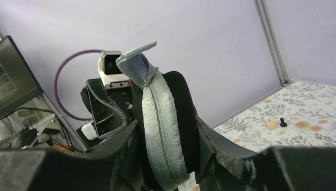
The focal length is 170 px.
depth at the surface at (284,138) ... 54.1 centimetres
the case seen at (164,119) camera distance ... 10.6 centimetres
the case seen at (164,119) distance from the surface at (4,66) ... 72.9 centimetres
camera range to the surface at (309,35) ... 65.8 centimetres
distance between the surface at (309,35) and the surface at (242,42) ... 24.7 centimetres
